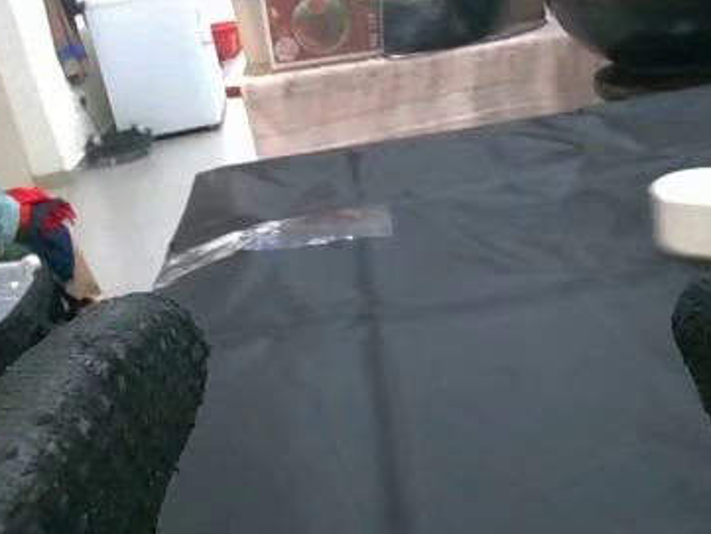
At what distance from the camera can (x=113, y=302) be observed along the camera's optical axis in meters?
0.091

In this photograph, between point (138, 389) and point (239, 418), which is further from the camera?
point (239, 418)

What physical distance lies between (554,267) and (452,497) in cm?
19.0

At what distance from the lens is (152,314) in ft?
0.300

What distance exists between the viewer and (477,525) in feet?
0.950

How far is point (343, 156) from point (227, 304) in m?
0.290

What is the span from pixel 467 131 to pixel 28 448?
0.712m

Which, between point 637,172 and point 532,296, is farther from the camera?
point 637,172

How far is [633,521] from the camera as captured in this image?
0.277 meters

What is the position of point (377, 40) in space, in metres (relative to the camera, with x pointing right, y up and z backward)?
(0.034, 0.345, -1.208)

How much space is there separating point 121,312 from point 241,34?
120.4cm

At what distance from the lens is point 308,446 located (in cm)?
35.0

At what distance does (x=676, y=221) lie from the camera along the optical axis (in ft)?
1.417

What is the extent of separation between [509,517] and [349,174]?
44.0 cm

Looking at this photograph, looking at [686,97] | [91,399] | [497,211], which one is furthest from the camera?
[686,97]

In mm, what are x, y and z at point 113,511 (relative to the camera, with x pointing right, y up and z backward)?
(-22, -22, -75)

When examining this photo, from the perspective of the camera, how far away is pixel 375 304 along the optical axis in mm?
452

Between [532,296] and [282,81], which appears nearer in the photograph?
[532,296]

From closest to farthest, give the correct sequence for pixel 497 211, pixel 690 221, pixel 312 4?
1. pixel 690 221
2. pixel 497 211
3. pixel 312 4

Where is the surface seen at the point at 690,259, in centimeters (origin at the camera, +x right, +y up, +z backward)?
(18.6, 0.4, -43.6)

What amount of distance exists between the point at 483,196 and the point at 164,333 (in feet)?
1.646

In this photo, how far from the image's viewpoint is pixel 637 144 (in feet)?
2.071

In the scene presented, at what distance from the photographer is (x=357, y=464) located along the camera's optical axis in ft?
1.096
